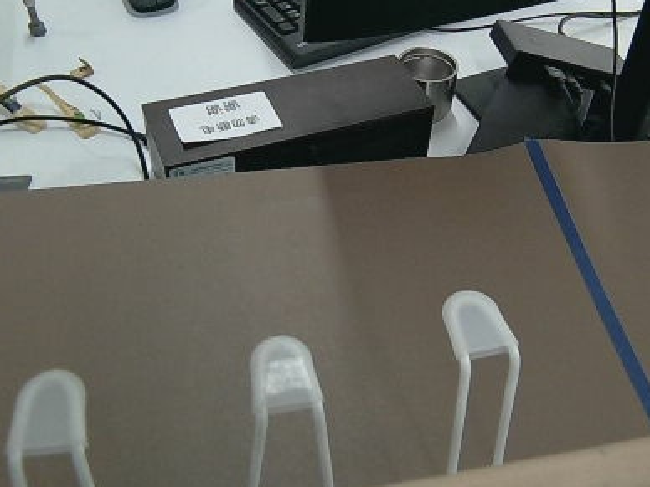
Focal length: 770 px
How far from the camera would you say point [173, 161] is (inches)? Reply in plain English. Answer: Measured from the camera, point [173, 161] is 23.0 inches away.
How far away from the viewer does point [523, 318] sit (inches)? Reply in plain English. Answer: Point [523, 318] sits 17.7 inches from the camera.
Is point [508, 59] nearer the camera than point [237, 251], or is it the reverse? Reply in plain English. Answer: Measured from the camera, the closer of point [508, 59] and point [237, 251] is point [237, 251].
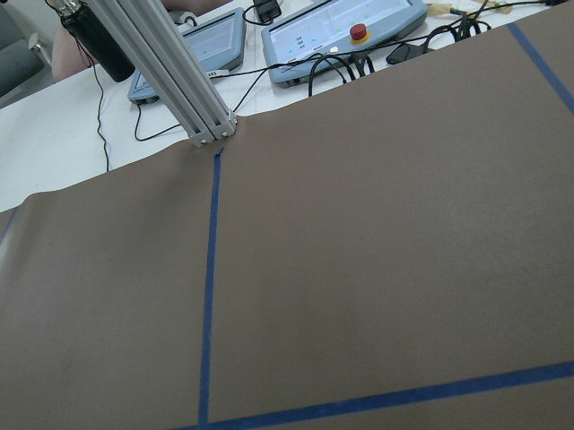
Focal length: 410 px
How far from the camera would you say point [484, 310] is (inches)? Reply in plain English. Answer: Measured from the camera, point [484, 310] is 12.8 inches away.
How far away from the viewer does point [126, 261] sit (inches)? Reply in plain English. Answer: Point [126, 261] sits 20.6 inches from the camera.
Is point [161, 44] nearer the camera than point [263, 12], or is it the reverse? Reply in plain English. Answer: Measured from the camera, the closer of point [161, 44] and point [263, 12] is point [161, 44].
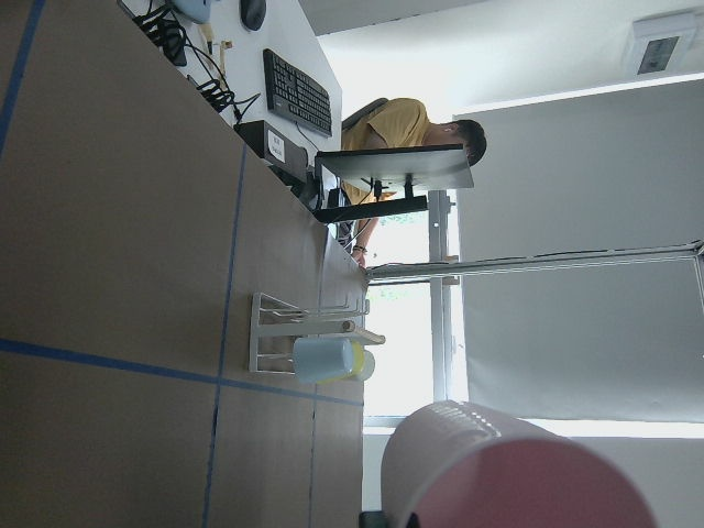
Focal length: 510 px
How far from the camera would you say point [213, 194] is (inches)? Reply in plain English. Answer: Measured from the camera, point [213, 194] is 30.3 inches away.
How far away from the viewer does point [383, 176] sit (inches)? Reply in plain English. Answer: Point [383, 176] sits 50.2 inches from the camera.
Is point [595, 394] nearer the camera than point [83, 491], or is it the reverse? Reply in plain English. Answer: Measured from the camera, the closer of point [595, 394] and point [83, 491] is point [83, 491].
